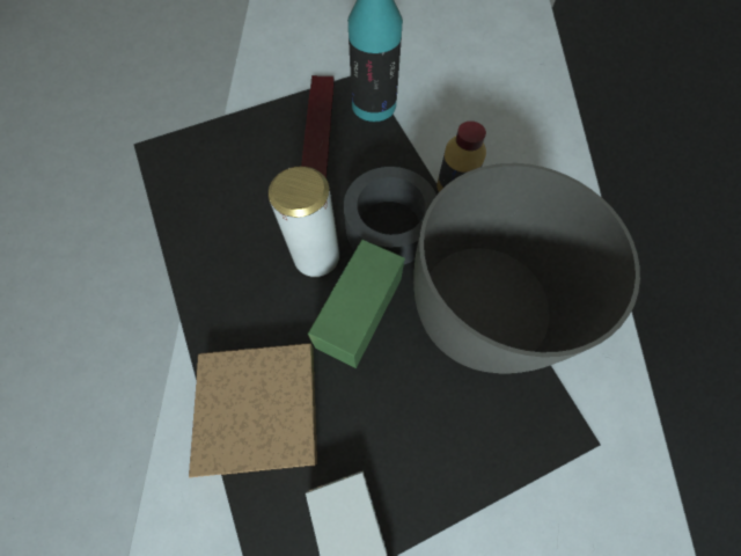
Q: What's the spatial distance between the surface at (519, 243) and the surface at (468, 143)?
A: 124 millimeters
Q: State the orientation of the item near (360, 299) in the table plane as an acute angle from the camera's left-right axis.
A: 64°
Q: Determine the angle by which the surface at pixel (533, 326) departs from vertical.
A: 90°
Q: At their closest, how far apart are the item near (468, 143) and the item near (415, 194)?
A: 29 millimeters
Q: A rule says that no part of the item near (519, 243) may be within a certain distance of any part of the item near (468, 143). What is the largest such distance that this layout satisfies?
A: 57 millimeters
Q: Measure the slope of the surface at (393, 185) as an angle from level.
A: 90°
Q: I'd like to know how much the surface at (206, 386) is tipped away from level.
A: 0°
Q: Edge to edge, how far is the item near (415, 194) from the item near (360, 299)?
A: 4 millimeters
